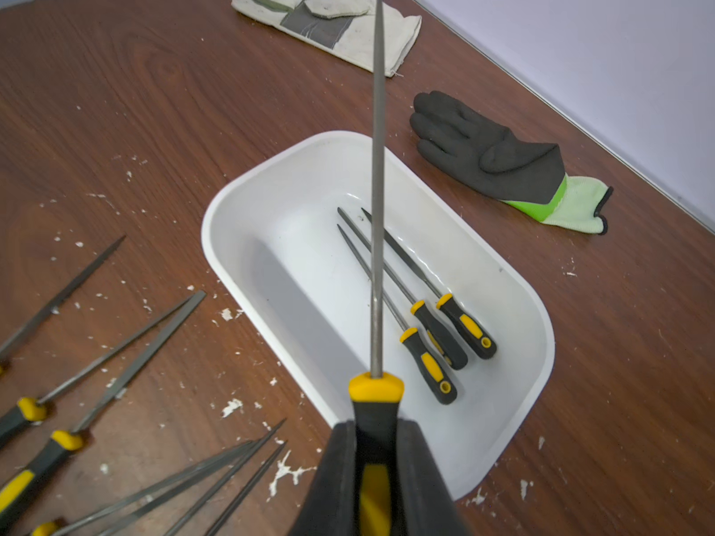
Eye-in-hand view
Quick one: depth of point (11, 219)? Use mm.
It's 278 mm away.

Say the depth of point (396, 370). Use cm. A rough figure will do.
25 cm from the camera.

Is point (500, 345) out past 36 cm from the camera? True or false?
False.

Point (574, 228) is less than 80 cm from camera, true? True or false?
True.

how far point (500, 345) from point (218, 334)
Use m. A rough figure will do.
They're about 0.23 m apart.

